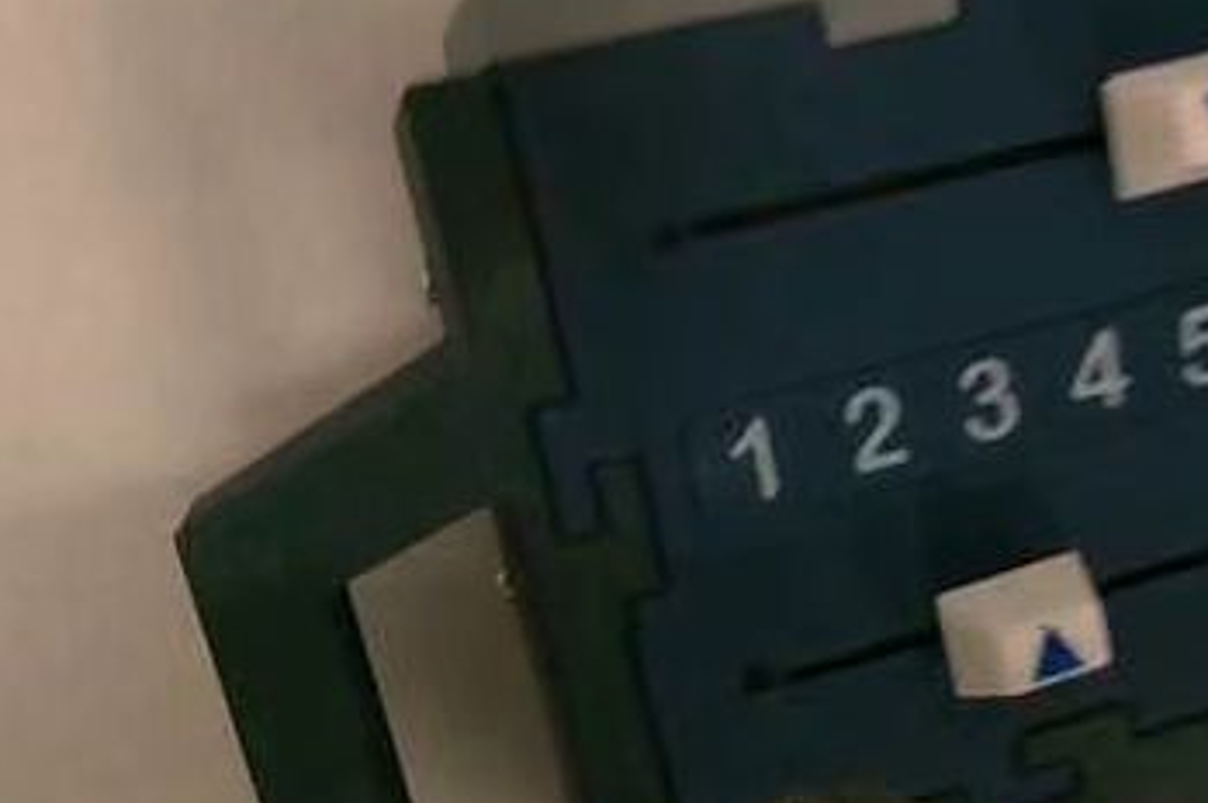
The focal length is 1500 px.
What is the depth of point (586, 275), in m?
0.168
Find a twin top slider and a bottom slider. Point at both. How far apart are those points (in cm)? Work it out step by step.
Twin top slider: pixel (1199, 115), depth ≈ 16.5 cm
Bottom slider: pixel (1026, 628), depth ≈ 17.6 cm
Offset across the image ≈ 5.9 cm
Depth offset = 17.6 − 16.5 = 1.1 cm
Straight-line distance = √(offset across the image² + depth offset²) = √(5.9² + 1.1²) = 6.0 cm
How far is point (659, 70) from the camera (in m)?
0.164
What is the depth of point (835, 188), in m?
0.172
